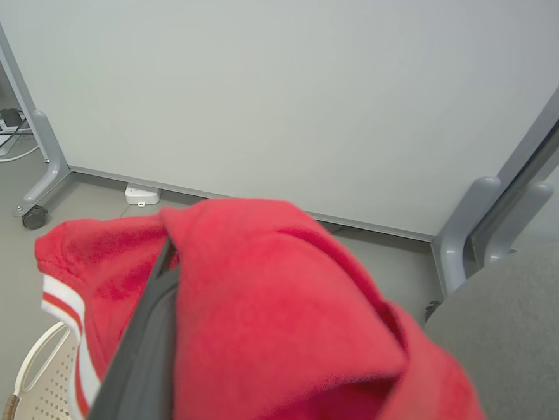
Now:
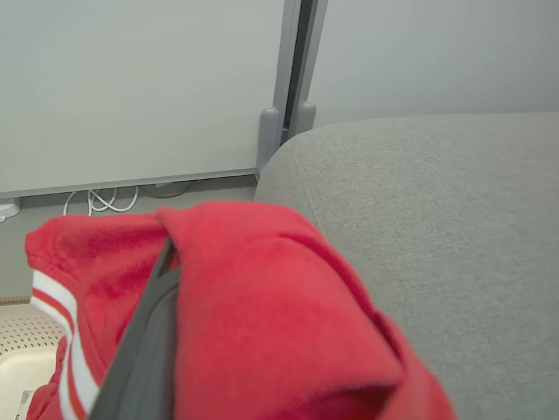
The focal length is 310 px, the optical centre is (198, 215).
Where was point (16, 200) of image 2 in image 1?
[158, 191]
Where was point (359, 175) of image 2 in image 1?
out of view
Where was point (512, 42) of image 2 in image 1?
out of view
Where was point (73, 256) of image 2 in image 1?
moved
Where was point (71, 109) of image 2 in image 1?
[252, 122]
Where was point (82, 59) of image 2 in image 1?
[286, 74]
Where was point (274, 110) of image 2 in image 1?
[493, 179]
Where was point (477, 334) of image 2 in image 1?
out of view
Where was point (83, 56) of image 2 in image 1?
[290, 71]
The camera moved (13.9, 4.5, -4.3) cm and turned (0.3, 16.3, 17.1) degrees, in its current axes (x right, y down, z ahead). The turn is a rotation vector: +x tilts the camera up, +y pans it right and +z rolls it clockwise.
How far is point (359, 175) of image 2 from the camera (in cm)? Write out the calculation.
In image 1: out of view, so can't triangulate
Depth by eye ≈ 32.3 cm
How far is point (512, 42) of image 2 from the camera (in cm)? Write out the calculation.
In image 1: out of view, so can't triangulate
Depth by eye ≈ 57.1 cm
